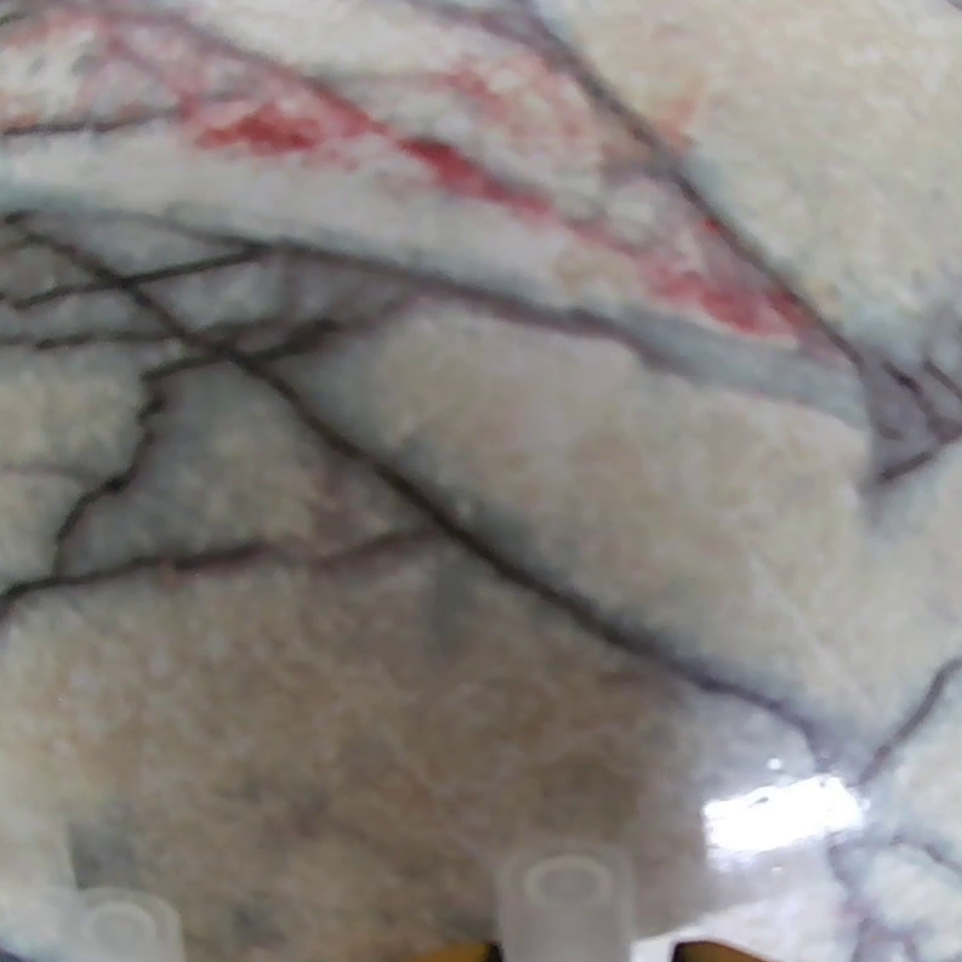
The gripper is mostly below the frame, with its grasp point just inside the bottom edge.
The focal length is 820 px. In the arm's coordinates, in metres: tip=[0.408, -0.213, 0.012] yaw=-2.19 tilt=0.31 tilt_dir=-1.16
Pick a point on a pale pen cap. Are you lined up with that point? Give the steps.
Pale pen cap: at (562, 946)
Going straight down, the gripper lands at: (542, 934)
Gap right in the picture: about 0.002 m
Gap up in the picture: about -0.002 m
Picture right, in the arm's axes = (cos(yaw), sin(yaw)) = (cos(-2.19), sin(-2.19)) = (-0.580, -0.814)
Picture up, in the arm's axes = (-sin(yaw), cos(yaw)) = (0.814, -0.580)
Move = gap right * picture right + gap up * picture up = 0.002 * (-0.580, -0.814) + (-0.002) * (0.814, -0.580) = (-0.003, 0.000) m
Target = tip + move = (0.408, -0.213) + (-0.003, 0.000) = (0.405, -0.213) m
Distance to move = sqrt((-0.003)^2 + 0.000^2) = 0.003 m
Lined up (within 0.02 m)? 0.003 < 0.02, so yes
